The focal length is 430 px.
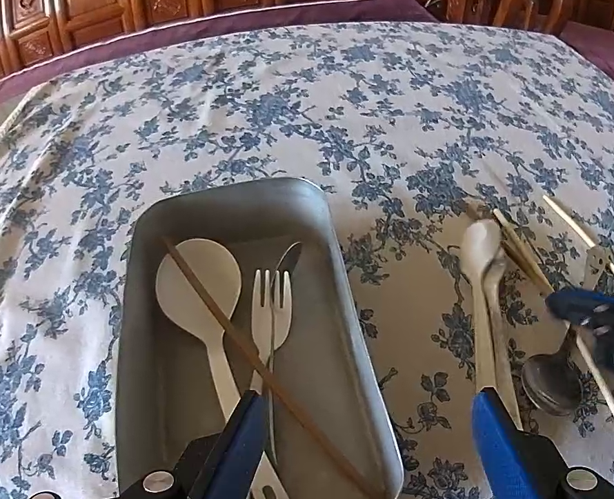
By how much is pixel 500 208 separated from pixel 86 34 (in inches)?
54.21

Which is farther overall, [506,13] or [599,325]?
[506,13]

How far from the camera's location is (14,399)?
235mm

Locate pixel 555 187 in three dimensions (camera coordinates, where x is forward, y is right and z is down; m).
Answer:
(0.342, 0.226, -0.063)

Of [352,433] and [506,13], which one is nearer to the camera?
[352,433]

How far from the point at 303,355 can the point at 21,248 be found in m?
0.293

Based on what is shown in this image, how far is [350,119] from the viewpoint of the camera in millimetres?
421

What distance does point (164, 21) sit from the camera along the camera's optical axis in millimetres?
1148

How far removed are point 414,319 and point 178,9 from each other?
1.278 metres

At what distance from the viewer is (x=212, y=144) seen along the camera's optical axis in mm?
403

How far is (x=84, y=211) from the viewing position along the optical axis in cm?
35.8

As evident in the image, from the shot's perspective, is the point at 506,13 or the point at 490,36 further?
the point at 506,13

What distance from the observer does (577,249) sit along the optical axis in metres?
0.290

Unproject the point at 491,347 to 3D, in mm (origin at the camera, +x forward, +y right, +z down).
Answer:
(237, 112, 59)

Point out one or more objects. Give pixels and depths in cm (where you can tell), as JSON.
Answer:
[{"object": "metal tray", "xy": [364, 374]}, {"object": "dark chopstick", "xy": [292, 406], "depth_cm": 22.2}]

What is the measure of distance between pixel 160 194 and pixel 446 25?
23.18 inches

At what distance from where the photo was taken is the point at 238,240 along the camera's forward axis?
0.979 feet

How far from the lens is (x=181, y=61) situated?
0.578 m
